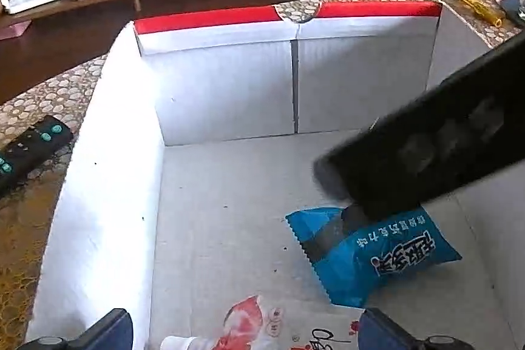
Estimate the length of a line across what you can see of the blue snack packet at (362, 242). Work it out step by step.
Actual span ~ 6.6 cm
Endpoints: (312, 268), (424, 211)
Span in pixels = sqrt((424 - 312)**2 + (268 - 211)**2) = 126 px
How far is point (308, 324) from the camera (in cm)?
19.1
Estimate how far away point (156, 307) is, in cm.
23.9
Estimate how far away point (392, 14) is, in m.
0.254
